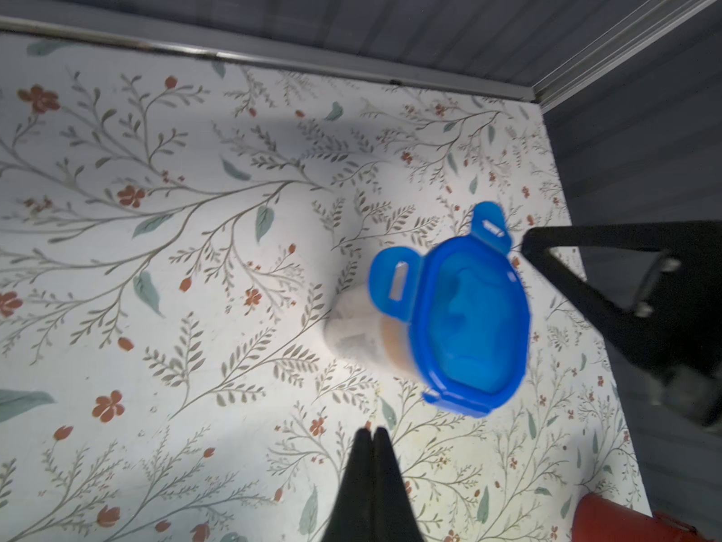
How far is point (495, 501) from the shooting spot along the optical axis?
0.325 m

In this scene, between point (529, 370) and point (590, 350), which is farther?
point (590, 350)

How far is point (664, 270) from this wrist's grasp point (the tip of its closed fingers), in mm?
132

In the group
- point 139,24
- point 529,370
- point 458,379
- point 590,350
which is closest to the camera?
point 458,379

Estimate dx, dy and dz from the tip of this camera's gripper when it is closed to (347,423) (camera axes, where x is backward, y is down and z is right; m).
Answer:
(-0.169, 0.073, -0.014)

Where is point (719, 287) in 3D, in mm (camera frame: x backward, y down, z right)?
(-106, 5, 129)

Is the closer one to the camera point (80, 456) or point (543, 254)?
point (543, 254)

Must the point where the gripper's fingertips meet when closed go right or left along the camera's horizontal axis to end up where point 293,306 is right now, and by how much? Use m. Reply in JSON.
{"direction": "left", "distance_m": 0.059}

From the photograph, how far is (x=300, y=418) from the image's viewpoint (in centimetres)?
24.7

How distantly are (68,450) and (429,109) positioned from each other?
43.0 centimetres

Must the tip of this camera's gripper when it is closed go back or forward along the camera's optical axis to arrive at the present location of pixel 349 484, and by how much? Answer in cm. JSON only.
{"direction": "back", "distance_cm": 2.4}

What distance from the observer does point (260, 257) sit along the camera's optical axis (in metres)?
0.252

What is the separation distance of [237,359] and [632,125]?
1.997 ft

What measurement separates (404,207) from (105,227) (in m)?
0.255

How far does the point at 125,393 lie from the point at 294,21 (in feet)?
1.087

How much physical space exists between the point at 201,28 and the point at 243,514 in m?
0.367

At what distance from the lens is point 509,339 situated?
0.524 feet

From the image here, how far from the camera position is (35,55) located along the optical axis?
20.6cm

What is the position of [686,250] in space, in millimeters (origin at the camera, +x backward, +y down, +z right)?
(-112, -7, 124)

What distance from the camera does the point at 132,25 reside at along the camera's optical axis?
9.35 inches

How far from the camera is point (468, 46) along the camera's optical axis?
391 mm

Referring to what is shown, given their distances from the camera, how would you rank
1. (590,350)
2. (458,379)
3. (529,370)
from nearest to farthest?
(458,379) < (529,370) < (590,350)

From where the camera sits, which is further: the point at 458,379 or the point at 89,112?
the point at 89,112

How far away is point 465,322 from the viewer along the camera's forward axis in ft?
0.503

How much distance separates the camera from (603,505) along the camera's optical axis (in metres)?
0.374

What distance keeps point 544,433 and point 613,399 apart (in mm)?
179

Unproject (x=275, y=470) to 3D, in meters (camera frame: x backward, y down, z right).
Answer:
(-0.233, 0.143, -0.065)
